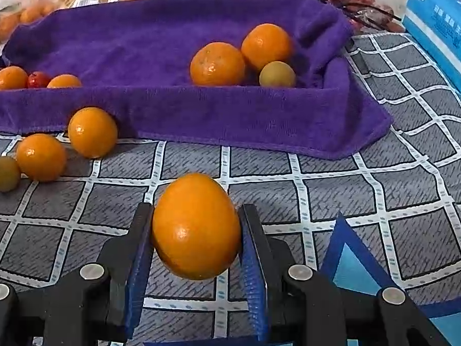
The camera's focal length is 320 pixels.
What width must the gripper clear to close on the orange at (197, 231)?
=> around 3.0 centimetres
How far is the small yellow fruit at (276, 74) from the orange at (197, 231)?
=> around 15.8 centimetres
